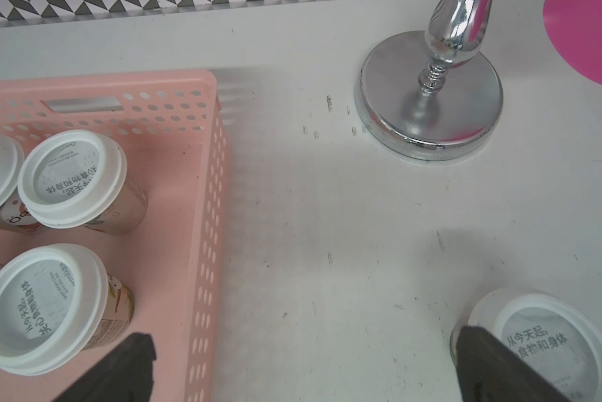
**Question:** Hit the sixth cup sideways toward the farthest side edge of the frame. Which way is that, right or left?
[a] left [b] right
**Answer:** [a]

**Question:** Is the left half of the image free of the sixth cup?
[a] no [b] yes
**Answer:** [b]

